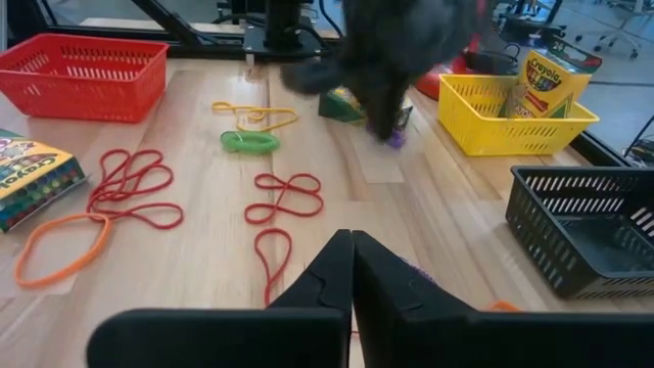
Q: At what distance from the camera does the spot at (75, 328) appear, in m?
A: 0.203 metres
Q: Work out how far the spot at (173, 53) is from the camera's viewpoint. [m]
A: 0.518 metres
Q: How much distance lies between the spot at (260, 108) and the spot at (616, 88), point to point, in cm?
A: 377.3 centimetres
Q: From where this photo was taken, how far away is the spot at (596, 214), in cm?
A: 32.1 centimetres
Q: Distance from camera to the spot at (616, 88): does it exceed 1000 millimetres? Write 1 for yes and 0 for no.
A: 1
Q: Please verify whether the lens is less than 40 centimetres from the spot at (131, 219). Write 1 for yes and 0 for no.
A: 1
